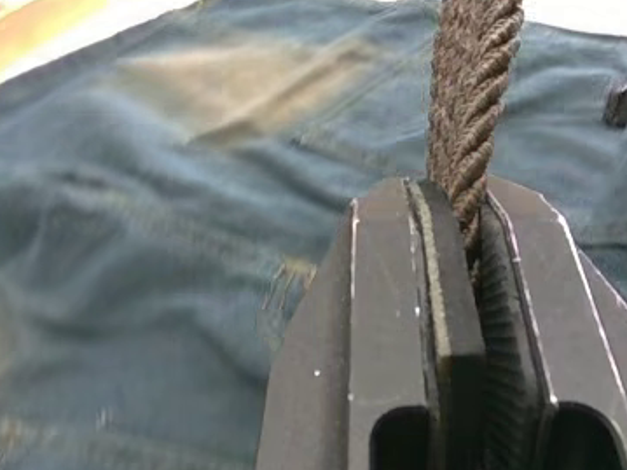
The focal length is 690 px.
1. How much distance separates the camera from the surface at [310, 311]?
68 mm
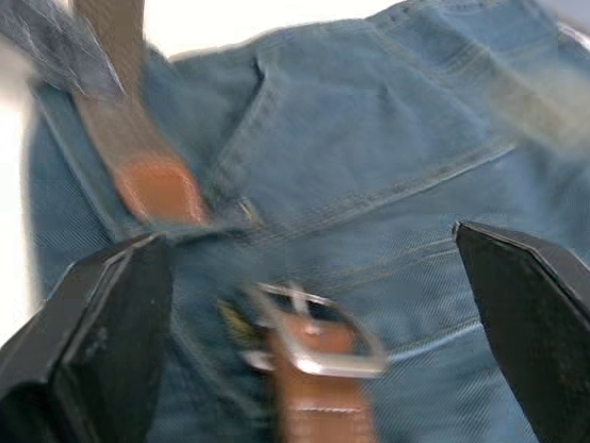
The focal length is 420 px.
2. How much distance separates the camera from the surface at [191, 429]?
119 mm
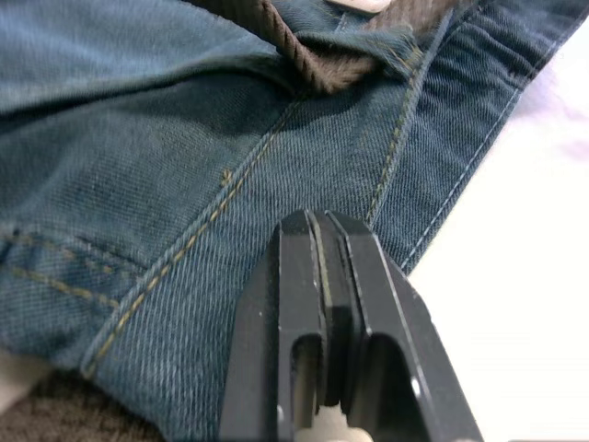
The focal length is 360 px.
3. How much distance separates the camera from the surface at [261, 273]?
66 mm
